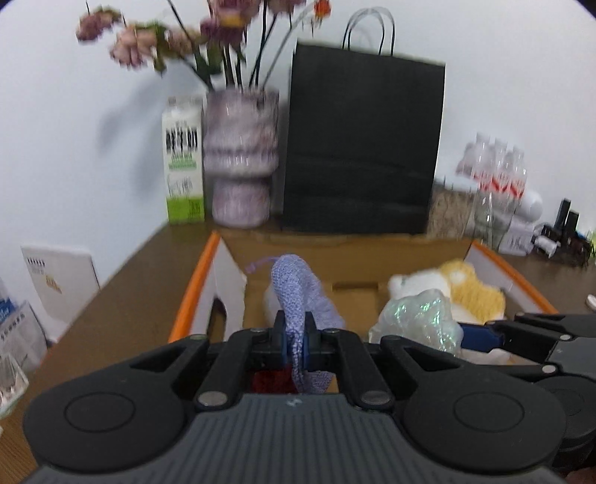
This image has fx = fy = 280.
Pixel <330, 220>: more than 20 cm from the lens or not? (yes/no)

yes

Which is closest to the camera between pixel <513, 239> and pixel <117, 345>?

Pixel <117, 345> is closer.

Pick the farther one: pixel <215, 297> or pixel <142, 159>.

That's pixel <142, 159>.

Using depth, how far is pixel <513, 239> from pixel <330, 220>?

I get 39.5 cm.

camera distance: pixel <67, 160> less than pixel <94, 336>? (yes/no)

no

